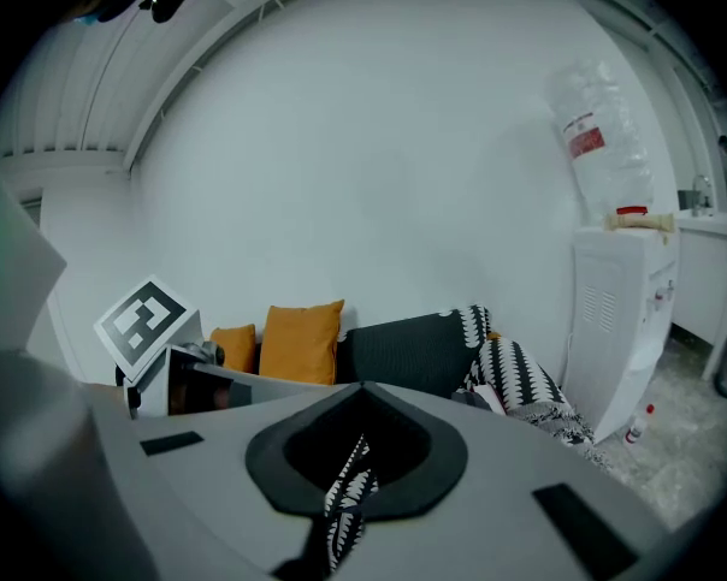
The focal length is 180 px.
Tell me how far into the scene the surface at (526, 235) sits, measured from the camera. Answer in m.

0.472m

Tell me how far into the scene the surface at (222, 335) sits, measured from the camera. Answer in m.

0.814m

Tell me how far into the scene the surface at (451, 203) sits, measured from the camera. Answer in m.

0.521m

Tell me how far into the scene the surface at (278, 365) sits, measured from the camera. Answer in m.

0.597m

